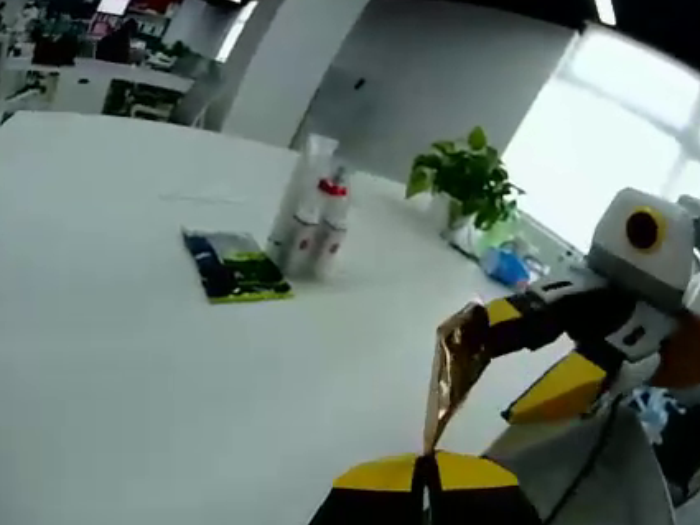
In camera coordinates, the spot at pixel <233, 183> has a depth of 0.70m.
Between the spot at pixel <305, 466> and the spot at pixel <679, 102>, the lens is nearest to the spot at pixel <305, 466>.
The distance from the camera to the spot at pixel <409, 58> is 2.84m.
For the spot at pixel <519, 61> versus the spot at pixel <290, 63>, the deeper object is the spot at pixel <290, 63>.
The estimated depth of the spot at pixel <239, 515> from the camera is 0.17m.
